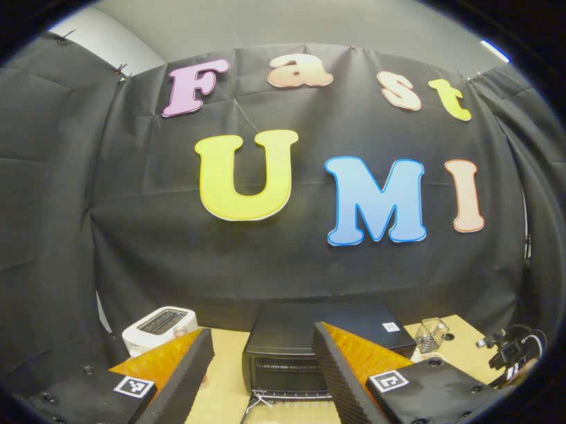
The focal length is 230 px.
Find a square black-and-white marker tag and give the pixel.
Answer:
(134, 386)

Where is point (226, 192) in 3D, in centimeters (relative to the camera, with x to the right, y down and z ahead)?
(-18.3, -7.5, 70.1)

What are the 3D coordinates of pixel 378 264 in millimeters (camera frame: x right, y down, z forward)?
(319, 186, 663)

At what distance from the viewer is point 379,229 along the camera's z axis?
26.58 inches

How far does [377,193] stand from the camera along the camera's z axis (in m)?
0.675

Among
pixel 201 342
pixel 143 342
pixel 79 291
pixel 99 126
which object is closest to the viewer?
pixel 201 342

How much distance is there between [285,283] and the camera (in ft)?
2.247

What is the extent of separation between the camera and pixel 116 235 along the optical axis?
0.686m

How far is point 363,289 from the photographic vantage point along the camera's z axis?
0.665 metres

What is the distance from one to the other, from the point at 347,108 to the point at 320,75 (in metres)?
0.215

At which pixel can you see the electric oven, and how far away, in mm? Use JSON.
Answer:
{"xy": [289, 323], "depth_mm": 444}

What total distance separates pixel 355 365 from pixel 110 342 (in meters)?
1.120

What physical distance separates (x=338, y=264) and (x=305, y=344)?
0.363 metres

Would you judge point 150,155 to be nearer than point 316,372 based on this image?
No

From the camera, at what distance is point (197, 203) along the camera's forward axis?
0.700 meters

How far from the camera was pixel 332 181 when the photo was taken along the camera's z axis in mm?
693

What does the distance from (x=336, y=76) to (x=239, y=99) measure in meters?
0.410

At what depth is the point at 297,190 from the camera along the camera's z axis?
27.44 inches

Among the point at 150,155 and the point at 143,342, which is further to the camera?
the point at 150,155

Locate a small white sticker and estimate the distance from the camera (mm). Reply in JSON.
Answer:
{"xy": [389, 327], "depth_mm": 379}
